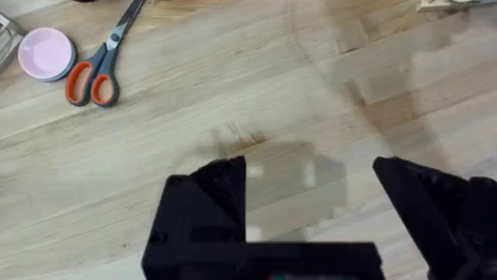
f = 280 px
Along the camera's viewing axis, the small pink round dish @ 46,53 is 0.434 m out.
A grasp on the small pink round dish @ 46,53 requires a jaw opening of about 0.086 m.
